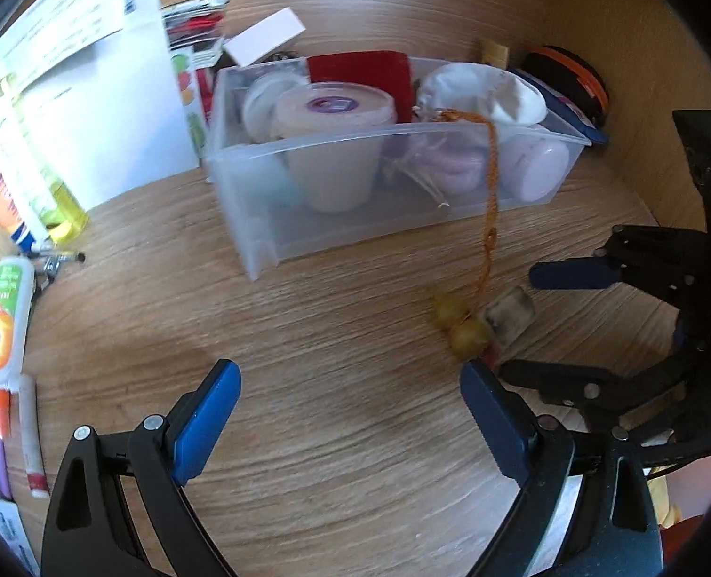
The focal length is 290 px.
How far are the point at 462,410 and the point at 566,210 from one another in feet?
0.779

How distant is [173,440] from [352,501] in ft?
0.264

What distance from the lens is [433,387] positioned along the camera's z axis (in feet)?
0.432

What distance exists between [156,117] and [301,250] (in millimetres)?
178

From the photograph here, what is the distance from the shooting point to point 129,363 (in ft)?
0.393

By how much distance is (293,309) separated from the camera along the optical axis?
150 millimetres

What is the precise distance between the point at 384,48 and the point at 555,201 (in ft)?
0.991

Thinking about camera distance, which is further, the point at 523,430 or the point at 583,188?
the point at 583,188

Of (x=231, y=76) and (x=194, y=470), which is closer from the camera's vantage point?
(x=194, y=470)

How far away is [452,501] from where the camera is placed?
10.0cm

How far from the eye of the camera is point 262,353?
134 mm

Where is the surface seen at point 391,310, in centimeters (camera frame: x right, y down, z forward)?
(1.9, 1.2, 15.4)

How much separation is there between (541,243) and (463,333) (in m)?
0.126

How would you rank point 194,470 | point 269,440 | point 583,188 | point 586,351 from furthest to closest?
point 583,188 > point 586,351 > point 269,440 > point 194,470

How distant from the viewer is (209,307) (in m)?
0.145

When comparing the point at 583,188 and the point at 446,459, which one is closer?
the point at 446,459

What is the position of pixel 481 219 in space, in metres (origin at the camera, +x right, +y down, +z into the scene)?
(0.096, -0.053, 0.203)

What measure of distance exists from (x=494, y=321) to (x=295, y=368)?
0.351 ft

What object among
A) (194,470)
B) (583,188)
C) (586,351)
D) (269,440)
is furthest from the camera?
(583,188)

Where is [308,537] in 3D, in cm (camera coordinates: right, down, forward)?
(-1.9, 10.6, 8.8)

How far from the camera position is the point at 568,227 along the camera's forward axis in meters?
0.215

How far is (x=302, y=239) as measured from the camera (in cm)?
16.0

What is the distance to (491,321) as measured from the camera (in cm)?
14.4
